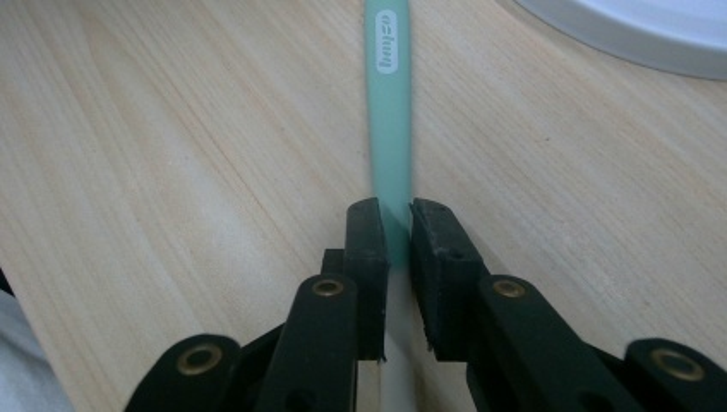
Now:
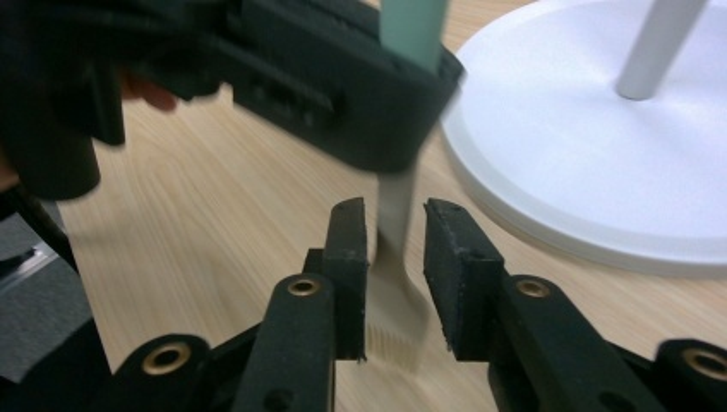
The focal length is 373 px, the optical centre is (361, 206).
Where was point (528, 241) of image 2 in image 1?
[526, 19]
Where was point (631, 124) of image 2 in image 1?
out of view
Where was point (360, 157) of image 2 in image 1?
moved
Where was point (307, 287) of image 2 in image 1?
on the gripper
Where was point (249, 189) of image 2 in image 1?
out of view
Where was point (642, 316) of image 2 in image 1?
[643, 122]
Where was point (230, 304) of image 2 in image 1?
[110, 71]
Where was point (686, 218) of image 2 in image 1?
out of view
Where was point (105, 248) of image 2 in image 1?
out of view
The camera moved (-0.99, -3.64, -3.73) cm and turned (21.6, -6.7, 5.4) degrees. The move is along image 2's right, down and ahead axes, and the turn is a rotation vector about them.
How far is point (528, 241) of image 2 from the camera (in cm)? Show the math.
Match in image 1: (526, 19)
Lens distortion: small
With the camera's turn undone = (526, 19) rotated by (-21.6, 6.7, -5.4) degrees = (548, 153)
Disparity in y = 153 - 241 = -88 px
Pixels from centre = 153 - 206 = -53 px
Depth = (focal length * move down - pixels from centre * move ahead) / disparity = (373 * (-3.64) - (-53) * (-3.73)) / (-88) = (-1357.72 - 197.69) / (-88) = -1555.41 / (-88) = 17.7 cm
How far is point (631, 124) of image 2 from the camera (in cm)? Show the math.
Match in image 1: out of view, so can't triangulate
Depth by eye: about 18.6 cm
